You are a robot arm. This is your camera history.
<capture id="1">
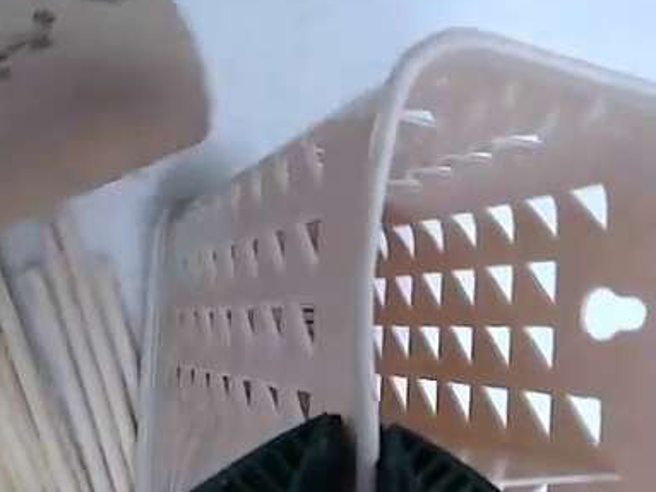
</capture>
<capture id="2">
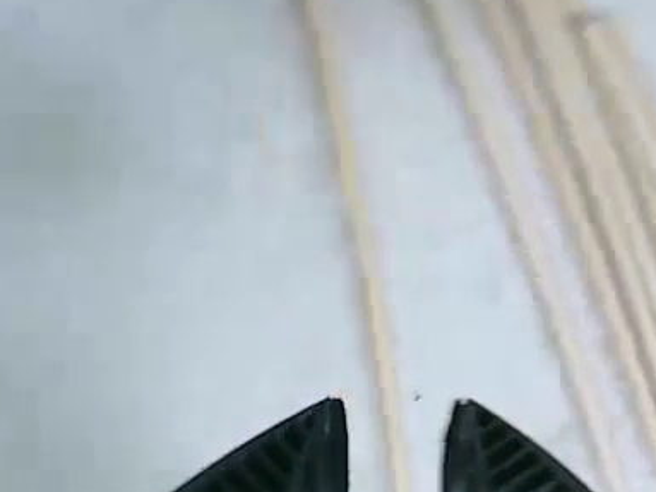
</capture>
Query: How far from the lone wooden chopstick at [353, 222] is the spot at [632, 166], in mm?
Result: 83 millimetres
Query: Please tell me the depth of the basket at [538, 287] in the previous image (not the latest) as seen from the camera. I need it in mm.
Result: 207 millimetres
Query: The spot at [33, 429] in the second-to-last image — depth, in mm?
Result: 256 millimetres
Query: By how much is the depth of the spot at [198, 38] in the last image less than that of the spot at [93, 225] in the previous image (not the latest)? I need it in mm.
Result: 54 millimetres
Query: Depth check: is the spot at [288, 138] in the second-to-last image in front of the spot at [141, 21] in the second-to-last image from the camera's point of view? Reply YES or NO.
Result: NO
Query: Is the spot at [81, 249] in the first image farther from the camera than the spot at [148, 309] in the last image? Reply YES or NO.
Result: YES
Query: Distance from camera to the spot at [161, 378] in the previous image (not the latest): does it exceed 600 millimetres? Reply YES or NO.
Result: NO
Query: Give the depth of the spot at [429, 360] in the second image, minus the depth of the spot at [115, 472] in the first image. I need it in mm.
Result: -36 millimetres
